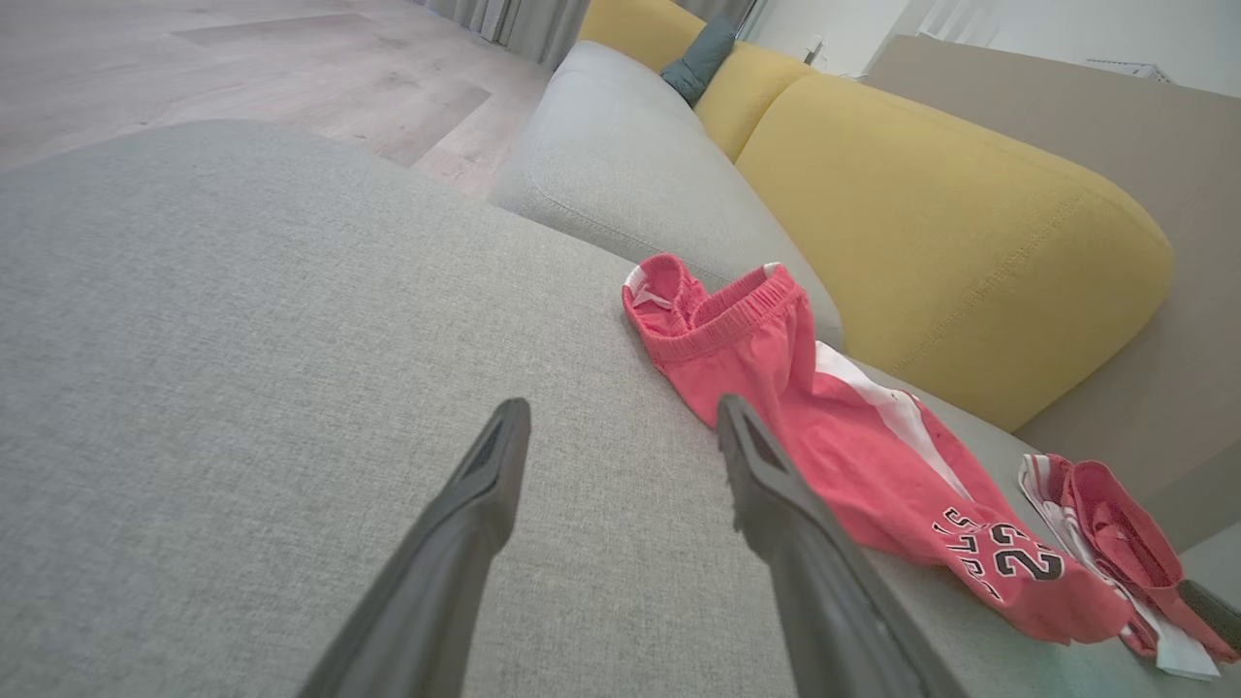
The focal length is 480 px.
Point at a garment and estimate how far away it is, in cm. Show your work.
Pixel: (906, 488)
Edge pixels: (653, 257), (1048, 640)
Size in the image = √((1048 − 653)² + (640 − 257)²) = 550 px
Real size ≈ 33.0 cm
Distance from the camera = focal length × real size ÷ size in the image = 480 × 33.0 ÷ 550 = 28.8 cm
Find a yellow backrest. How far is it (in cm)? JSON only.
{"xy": [989, 258], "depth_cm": 61.6}
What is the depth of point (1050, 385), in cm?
70.1
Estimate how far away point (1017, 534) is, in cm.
25.4
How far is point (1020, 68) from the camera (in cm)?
102.1
